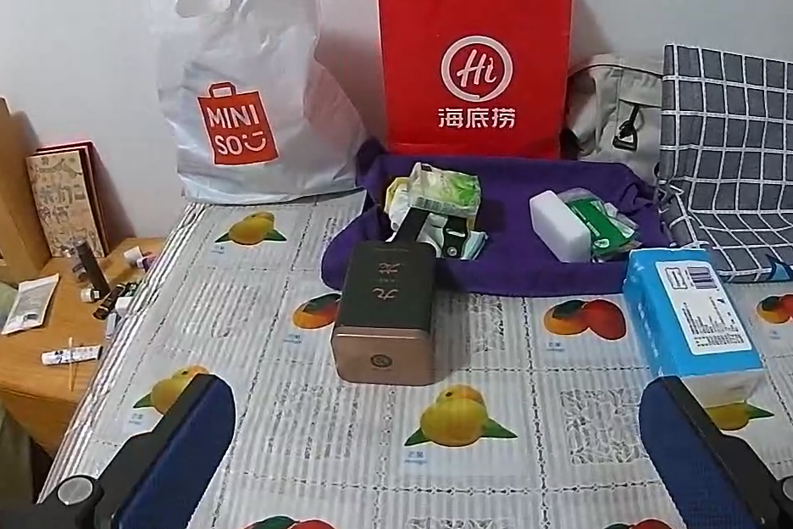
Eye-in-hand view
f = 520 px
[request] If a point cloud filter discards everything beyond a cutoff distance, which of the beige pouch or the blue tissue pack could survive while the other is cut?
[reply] the blue tissue pack
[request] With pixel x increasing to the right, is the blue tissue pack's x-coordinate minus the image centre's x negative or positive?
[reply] positive
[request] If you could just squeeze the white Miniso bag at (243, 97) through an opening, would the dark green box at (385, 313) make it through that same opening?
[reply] yes
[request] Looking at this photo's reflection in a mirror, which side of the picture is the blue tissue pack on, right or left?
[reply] left
